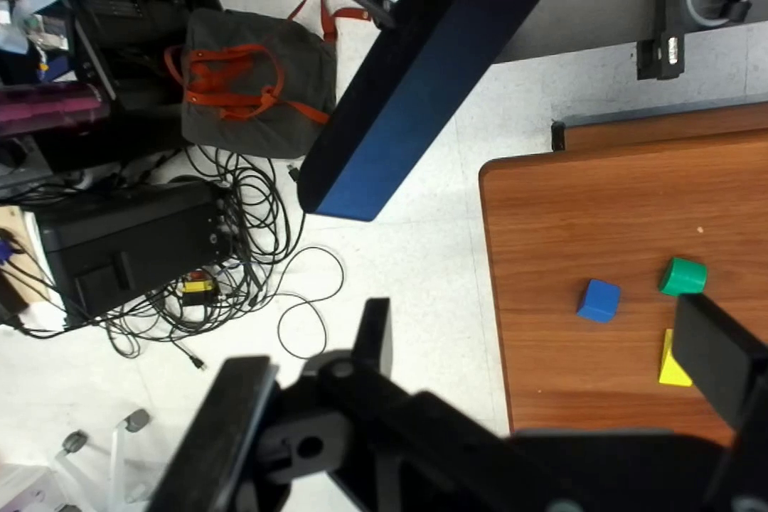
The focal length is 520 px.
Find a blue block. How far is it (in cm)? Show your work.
Location: (599, 303)
Endpoints: (593, 320), (606, 282)
Size in pixels = sqrt((606 - 593)**2 + (320 - 282)**2) = 40 px
True size ~ 3.9 cm
Depth = focal length * true size / size in pixels = 520 * 3.9 / 40 = 50.7 cm
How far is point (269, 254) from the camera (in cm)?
158.8
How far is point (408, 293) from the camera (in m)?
1.511
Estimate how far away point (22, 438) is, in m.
2.220
